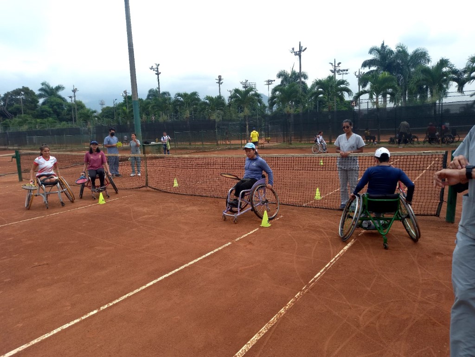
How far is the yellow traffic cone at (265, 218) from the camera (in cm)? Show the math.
Edges: (266, 210), (262, 226)
Actual span ≈ 31.3 cm
Span in the image = √((266 − 262)² + (226 − 210)²) = 16 px
Focal length ≈ 340 px
Distance = focal length × actual span / span in the image = 340 × 31.3 / 16 = 665.1 cm
